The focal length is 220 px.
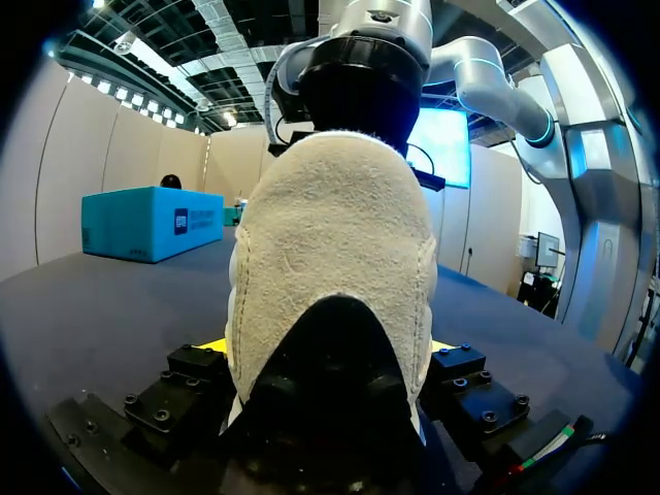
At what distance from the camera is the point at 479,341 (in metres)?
0.162

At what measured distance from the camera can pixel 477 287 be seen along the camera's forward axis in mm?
340

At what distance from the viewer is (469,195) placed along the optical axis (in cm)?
199.7

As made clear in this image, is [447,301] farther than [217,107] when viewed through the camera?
No

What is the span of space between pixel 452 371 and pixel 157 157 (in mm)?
2718

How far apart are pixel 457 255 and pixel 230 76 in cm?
526.1

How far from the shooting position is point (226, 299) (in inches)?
8.87

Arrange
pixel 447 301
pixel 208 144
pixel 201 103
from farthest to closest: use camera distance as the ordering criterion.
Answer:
pixel 201 103, pixel 208 144, pixel 447 301

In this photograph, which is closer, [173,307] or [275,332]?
[275,332]

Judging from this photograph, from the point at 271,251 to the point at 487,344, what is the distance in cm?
21.4

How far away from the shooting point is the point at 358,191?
57 millimetres

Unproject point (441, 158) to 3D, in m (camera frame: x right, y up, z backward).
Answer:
(0.861, 0.713, -1.377)

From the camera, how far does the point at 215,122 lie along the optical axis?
443.9cm

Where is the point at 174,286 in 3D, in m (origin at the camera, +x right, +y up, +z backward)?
(-0.201, -0.044, -0.233)

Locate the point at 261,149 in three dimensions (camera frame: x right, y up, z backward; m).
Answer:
(-0.765, 1.193, -2.229)

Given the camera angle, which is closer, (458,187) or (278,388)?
(278,388)

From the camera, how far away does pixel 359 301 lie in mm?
52

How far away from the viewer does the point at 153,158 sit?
1.619 meters

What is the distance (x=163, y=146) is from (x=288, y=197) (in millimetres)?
2719

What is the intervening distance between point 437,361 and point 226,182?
9.048 ft

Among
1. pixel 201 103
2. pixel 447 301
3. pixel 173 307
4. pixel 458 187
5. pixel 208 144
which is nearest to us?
pixel 173 307

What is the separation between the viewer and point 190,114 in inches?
160.63

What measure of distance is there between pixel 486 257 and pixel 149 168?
3918 millimetres
